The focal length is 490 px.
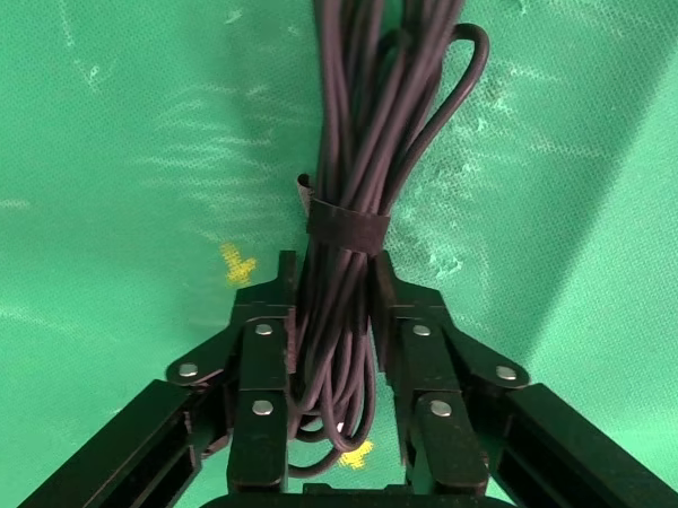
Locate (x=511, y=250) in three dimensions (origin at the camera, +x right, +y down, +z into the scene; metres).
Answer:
(0.059, -0.001, 0.174)

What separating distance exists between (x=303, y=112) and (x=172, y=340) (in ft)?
0.308

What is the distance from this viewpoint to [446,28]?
131 millimetres

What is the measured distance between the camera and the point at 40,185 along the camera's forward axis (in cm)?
15.8

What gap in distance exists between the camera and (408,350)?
0.112 meters

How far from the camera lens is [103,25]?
14.5 cm

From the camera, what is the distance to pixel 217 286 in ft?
0.564

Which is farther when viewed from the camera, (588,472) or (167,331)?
(167,331)

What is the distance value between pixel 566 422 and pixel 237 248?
0.367 feet

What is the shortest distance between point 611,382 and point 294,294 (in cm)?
13.3

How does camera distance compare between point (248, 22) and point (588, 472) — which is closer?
point (588, 472)

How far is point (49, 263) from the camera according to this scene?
0.544 feet

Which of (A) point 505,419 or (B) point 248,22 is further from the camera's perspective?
(B) point 248,22

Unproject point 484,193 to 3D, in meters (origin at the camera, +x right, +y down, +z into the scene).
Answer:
(0.048, -0.020, 0.167)

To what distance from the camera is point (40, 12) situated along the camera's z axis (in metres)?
0.143

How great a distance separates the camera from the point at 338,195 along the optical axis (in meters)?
0.142

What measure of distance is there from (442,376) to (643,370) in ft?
0.421

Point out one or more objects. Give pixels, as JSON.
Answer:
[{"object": "data cable", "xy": [358, 151]}]
